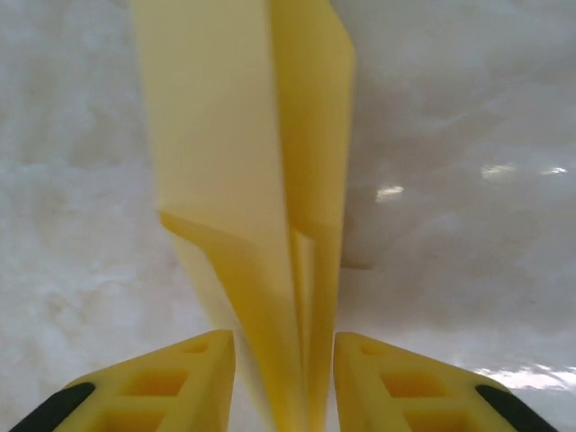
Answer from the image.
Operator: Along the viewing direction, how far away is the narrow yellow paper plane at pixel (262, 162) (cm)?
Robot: Somewhere near 12.8 centimetres.
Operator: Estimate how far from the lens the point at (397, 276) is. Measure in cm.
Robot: Its depth is about 12.2 centimetres.
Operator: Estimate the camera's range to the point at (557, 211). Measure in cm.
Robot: 10.2 centimetres from the camera.
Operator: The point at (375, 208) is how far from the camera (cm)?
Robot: Estimated at 12.1 centimetres.
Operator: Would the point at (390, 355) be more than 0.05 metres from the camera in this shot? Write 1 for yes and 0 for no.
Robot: 1
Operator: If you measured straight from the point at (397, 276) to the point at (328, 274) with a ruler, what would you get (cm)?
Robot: Approximately 2.4 centimetres.
